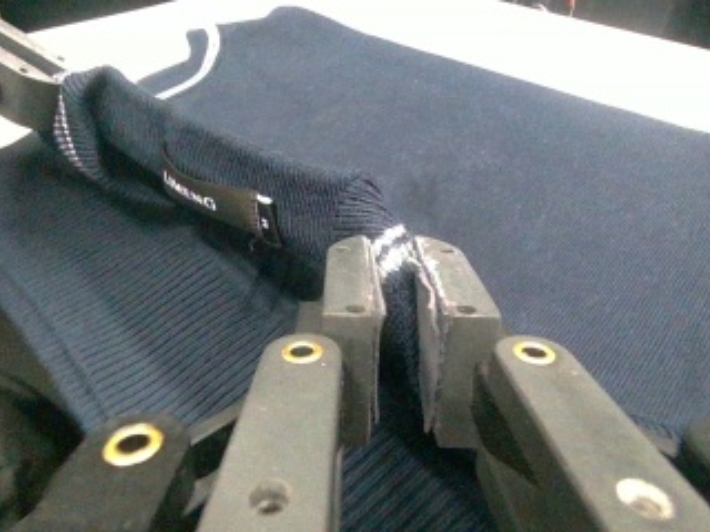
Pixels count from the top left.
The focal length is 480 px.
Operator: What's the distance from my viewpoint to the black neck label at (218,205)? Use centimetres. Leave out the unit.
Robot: 16.9
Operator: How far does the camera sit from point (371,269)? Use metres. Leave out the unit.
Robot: 0.095
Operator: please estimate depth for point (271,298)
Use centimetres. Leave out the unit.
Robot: 18.7
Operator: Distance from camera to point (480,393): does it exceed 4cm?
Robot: Yes.
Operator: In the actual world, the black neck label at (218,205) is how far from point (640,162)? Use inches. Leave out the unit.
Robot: 9.2
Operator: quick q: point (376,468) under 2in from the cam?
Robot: No.
